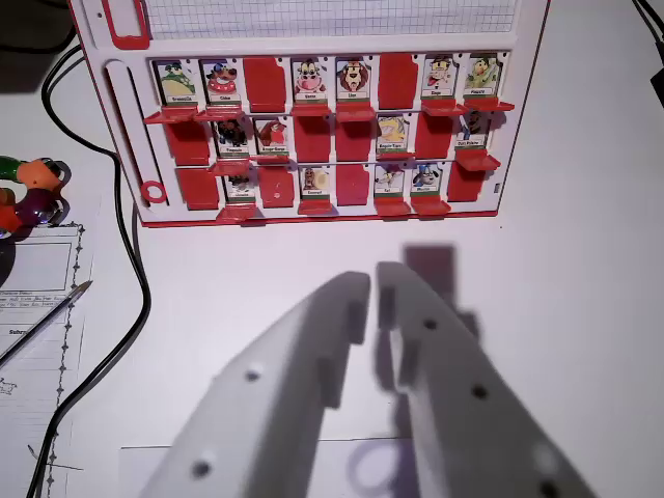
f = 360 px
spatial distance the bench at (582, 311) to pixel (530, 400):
0.09m
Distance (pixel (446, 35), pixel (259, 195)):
0.18m
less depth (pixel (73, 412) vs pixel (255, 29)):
pixel (255, 29)
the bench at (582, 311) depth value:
0.30m
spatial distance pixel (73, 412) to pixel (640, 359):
0.46m
